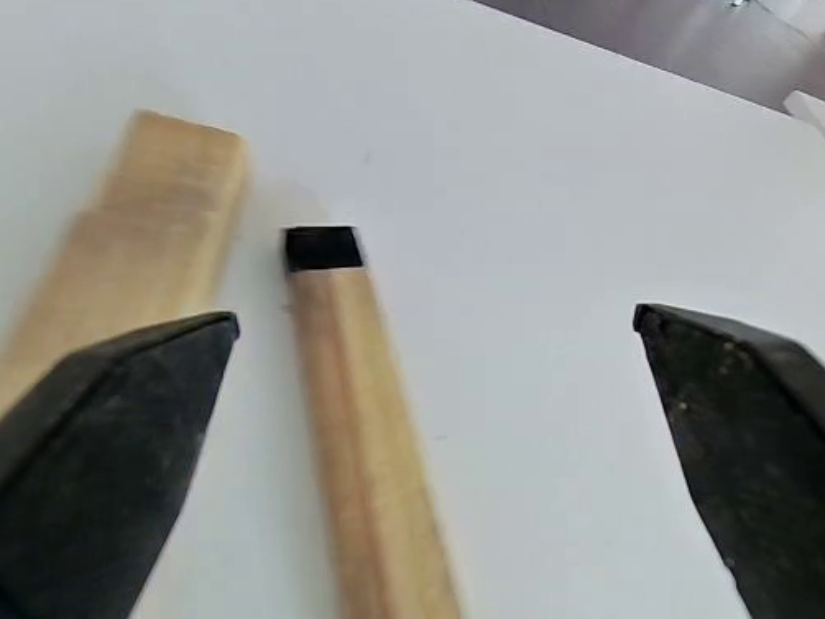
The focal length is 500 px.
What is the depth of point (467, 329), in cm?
18.6
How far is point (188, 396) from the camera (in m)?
0.082
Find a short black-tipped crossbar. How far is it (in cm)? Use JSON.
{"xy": [360, 455], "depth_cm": 13.4}
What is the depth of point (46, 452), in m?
0.054
